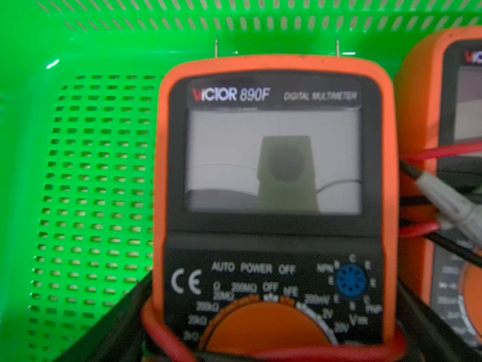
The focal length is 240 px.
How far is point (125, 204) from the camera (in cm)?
13.9
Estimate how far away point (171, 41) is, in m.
0.141
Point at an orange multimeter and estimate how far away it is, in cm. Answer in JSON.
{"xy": [243, 179], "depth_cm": 6.6}
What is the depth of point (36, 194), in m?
0.144
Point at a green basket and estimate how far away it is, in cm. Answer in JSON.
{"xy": [71, 23], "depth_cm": 13.5}
